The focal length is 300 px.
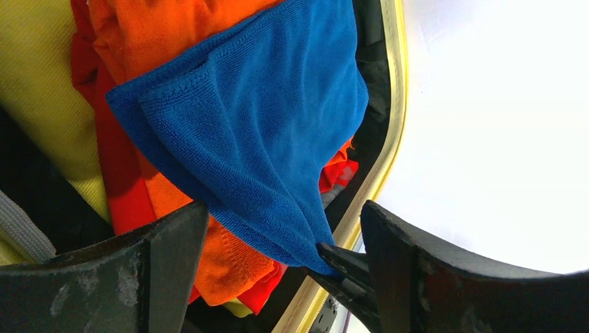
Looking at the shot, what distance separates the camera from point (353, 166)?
362mm

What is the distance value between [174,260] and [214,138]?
6.1cm

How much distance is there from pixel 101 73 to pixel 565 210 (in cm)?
54.2

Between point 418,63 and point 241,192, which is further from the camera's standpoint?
point 418,63

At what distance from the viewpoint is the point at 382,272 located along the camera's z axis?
11.1 cm

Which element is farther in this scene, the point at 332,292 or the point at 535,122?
the point at 535,122

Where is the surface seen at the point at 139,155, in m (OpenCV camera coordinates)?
(-0.083, -0.007, 0.160)

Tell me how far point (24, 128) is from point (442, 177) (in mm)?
495

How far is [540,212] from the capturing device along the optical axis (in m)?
0.425

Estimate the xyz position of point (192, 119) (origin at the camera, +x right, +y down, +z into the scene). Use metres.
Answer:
(-0.046, -0.022, 0.137)

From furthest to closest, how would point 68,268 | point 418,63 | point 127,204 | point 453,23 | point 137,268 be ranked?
1. point 418,63
2. point 453,23
3. point 127,204
4. point 137,268
5. point 68,268

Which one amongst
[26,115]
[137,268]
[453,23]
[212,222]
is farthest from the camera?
[453,23]

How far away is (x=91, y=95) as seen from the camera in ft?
0.500

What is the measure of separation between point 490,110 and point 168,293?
417mm

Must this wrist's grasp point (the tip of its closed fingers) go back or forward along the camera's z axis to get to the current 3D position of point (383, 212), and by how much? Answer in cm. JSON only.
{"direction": "back", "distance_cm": 3.1}

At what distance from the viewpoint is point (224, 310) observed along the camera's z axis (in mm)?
236

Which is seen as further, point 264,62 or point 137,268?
point 264,62

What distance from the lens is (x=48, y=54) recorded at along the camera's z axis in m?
0.137

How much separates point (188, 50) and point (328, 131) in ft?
0.535

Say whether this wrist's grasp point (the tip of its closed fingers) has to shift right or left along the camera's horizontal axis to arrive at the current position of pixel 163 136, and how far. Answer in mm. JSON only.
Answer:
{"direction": "left", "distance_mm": 49}

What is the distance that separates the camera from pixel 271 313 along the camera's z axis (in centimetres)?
24.6

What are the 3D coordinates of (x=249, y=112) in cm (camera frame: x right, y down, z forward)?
(-2.9, -3.6, 19.2)

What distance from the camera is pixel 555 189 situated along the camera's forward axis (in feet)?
1.290

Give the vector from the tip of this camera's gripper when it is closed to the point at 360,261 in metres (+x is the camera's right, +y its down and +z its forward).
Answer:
(0.044, 0.035, 0.019)

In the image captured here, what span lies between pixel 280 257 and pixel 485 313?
0.124 metres

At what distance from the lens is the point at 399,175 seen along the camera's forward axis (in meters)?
0.515

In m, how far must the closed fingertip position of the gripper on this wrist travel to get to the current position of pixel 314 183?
0.109
